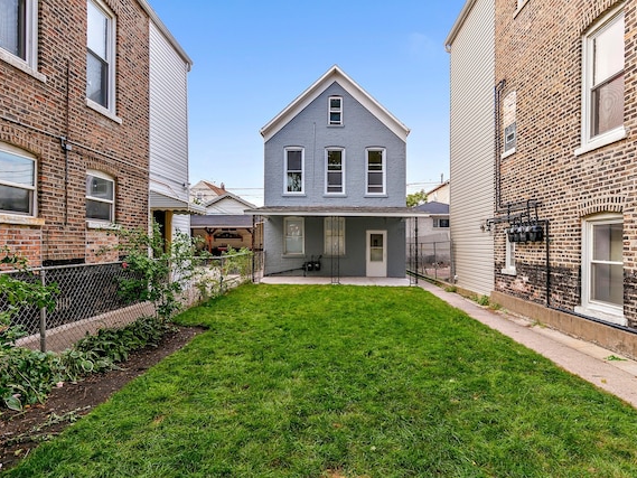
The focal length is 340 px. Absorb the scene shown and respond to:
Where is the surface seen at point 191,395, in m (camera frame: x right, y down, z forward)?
(-1.29, 1.61, 3.53)

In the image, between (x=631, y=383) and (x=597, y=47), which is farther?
(x=597, y=47)

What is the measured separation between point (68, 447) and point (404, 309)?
6536mm

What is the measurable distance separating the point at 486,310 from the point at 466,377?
501cm

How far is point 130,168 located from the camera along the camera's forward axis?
26.4 ft

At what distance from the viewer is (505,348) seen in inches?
196

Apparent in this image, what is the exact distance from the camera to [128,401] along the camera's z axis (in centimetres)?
338

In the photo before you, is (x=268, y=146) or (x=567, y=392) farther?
(x=268, y=146)

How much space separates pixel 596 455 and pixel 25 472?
13.3 ft

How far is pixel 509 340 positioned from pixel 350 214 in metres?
7.23

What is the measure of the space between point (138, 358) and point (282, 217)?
1011cm

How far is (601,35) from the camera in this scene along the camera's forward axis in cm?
535

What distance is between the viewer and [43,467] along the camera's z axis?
7.92 feet

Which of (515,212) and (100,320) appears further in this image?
(515,212)

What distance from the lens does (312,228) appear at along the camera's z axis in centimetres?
1436

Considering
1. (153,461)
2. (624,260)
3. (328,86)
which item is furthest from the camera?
(328,86)

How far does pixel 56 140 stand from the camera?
19.4ft

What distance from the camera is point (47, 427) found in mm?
2977

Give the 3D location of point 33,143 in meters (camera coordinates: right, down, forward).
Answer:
(-4.39, -1.47, 5.43)

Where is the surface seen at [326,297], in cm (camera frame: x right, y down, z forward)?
(23, 163, 943)

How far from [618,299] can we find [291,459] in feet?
18.3

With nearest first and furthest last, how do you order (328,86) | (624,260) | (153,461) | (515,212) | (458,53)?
1. (153,461)
2. (624,260)
3. (515,212)
4. (458,53)
5. (328,86)

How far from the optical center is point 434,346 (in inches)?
199
